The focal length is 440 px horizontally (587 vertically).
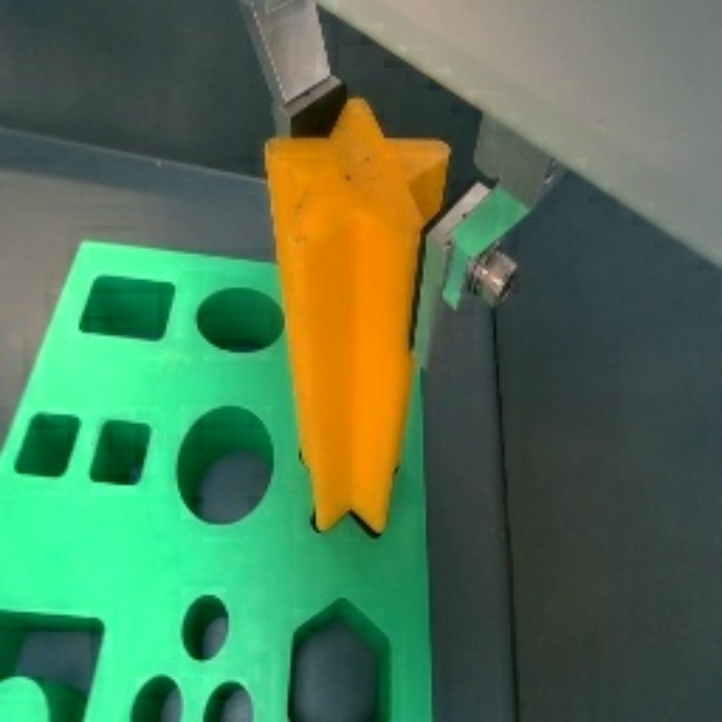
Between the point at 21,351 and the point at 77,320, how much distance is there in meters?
0.08

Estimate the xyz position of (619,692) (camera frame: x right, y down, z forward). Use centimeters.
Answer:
(13.4, 12.5, 21.9)

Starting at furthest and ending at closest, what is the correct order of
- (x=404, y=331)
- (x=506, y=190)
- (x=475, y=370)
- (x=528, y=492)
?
(x=475, y=370) → (x=528, y=492) → (x=404, y=331) → (x=506, y=190)

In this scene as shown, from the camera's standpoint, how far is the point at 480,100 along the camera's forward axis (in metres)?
0.07

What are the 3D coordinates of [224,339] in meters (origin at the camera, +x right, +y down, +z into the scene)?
(-0.093, -0.011, 0.316)

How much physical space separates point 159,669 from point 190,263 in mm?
183

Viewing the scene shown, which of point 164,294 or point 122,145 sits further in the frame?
point 122,145

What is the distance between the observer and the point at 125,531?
0.22 metres

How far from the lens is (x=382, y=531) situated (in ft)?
0.76

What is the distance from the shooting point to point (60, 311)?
0.27m

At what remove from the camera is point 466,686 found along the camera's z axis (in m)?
0.26

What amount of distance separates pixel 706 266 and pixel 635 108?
0.857ft

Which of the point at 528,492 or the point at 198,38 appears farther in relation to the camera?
the point at 198,38

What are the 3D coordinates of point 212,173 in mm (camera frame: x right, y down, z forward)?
(-130, -130, 406)

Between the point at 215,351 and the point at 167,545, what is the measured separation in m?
0.09

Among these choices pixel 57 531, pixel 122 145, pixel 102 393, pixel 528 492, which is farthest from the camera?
pixel 122 145

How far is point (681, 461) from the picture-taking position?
0.23m

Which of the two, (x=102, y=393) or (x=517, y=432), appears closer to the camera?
(x=102, y=393)

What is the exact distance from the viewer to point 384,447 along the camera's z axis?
177 mm

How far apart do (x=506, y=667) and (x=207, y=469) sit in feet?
0.67

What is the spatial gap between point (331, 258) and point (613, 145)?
7.1 centimetres

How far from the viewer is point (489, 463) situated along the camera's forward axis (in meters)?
0.31

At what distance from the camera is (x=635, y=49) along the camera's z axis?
0.06 m
